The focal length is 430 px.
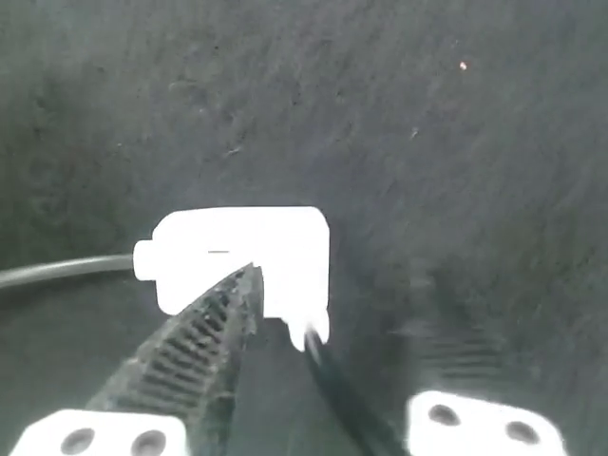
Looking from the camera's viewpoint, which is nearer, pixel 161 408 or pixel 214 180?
pixel 161 408

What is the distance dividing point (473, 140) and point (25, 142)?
135 mm

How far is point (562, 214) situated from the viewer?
0.137 m

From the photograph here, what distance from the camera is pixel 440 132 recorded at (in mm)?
130

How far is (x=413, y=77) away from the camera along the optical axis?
0.125m

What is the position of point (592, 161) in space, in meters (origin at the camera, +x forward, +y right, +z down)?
(0.134, 0.087, -0.021)

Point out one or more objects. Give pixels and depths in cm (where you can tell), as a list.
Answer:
- dark cord (347, 408)
- white plug (238, 253): 13.0 cm

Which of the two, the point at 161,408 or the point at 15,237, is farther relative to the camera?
the point at 15,237

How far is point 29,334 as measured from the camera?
0.143 m

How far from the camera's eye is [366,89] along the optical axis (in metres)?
0.126

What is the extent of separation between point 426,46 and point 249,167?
6.2 centimetres

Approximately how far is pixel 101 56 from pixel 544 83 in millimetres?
129

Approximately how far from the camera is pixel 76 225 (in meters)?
0.135

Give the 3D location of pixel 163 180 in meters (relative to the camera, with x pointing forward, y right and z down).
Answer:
(0.132, -0.046, -0.015)

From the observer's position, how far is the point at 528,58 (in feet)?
0.411

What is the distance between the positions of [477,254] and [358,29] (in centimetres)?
7.8

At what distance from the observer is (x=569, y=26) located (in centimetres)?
12.3
